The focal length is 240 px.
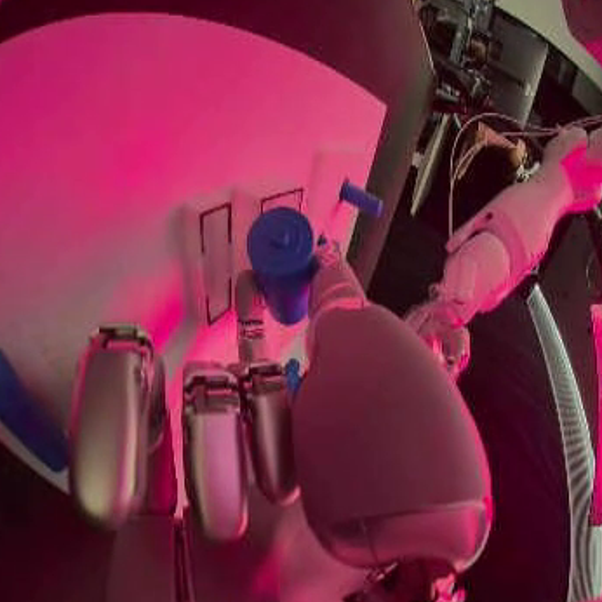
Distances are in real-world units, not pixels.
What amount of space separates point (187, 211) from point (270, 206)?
0.149 feet

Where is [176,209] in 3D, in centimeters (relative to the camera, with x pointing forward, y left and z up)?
(9.6, 5.6, 3.5)

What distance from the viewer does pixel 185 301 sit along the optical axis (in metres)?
0.122

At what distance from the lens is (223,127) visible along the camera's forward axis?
0.098 metres

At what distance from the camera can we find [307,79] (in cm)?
12.8

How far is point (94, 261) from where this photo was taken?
0.070 metres

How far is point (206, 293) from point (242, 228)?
33 millimetres

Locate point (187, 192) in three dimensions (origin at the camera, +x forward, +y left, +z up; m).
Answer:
(0.097, 0.052, 0.041)

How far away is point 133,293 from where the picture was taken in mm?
90

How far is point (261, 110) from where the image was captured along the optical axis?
11.3 cm

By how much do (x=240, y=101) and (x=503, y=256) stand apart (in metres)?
0.378

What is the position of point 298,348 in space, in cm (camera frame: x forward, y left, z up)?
(33.8, 0.4, -5.6)

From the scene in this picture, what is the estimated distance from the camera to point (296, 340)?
0.310m

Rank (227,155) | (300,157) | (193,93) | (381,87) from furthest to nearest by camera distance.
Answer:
(381,87)
(300,157)
(227,155)
(193,93)

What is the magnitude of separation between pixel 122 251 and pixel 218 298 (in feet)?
0.190

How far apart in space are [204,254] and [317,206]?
123mm

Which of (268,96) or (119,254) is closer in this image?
(119,254)

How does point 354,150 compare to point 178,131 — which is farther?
point 354,150

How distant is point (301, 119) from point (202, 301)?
0.113 meters

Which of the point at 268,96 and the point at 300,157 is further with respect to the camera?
the point at 300,157

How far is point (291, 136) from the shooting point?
0.141m

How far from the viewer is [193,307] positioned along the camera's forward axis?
12.9 centimetres

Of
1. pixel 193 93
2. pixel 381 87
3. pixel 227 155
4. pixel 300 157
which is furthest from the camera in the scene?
pixel 381 87
